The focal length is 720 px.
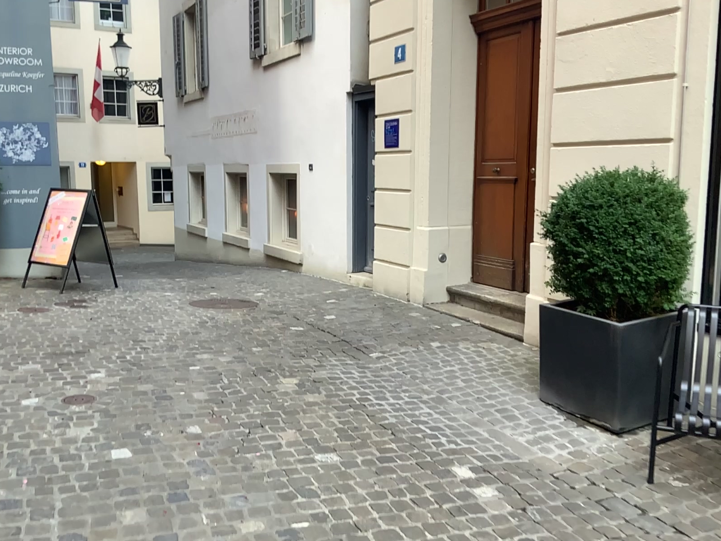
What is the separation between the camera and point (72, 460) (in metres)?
3.09

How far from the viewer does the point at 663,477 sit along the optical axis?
344cm

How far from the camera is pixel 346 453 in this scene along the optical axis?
11.2 feet

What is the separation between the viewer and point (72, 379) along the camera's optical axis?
13.5 feet

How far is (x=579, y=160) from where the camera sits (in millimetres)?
4960

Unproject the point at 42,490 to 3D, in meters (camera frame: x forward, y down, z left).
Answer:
(2.81, 0.87, 1.26)

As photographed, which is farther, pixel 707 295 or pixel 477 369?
pixel 477 369

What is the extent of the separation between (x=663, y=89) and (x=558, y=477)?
2450mm

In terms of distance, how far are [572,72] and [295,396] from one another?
287cm

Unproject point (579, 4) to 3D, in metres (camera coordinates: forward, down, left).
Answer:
(4.88, -1.78, -1.46)

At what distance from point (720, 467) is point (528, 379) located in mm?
1399

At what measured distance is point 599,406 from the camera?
13.3ft

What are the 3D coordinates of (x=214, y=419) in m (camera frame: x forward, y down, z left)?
(3.70, 0.77, 0.75)

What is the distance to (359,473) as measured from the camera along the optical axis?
10.6 feet

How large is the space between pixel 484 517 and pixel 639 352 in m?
1.48

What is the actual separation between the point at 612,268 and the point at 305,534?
7.28 ft

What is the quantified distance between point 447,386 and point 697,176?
191cm

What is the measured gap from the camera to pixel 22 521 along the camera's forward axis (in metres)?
2.58

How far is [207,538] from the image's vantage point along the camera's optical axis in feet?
8.47
